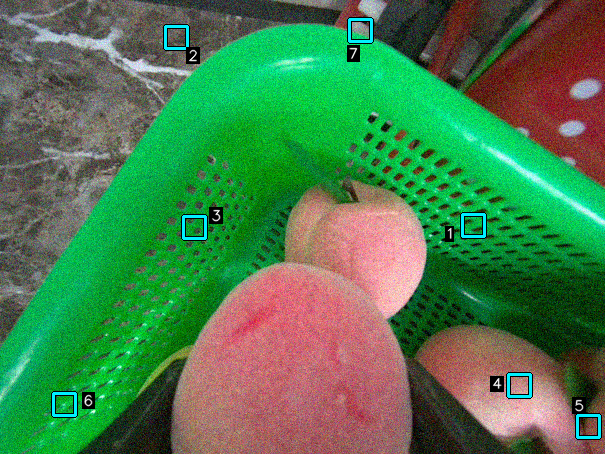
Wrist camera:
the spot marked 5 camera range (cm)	11
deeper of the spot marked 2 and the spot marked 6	spot marked 2
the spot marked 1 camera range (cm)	14
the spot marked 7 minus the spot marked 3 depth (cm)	6
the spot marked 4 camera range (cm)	12
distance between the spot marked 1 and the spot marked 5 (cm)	9
